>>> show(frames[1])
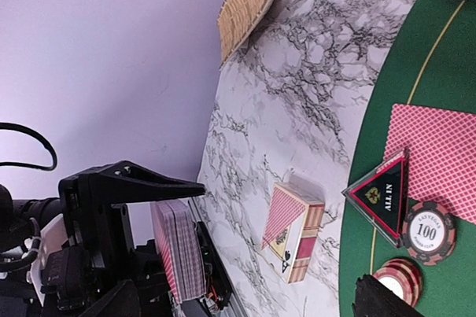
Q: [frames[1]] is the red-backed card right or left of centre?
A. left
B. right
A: B
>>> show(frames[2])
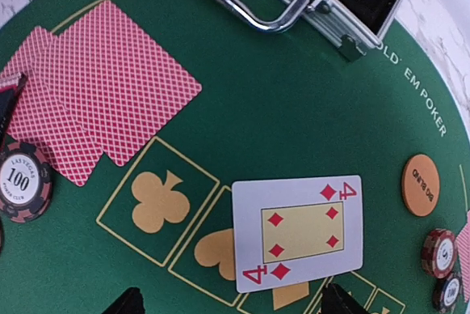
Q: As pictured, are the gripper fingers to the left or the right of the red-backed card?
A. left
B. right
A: B
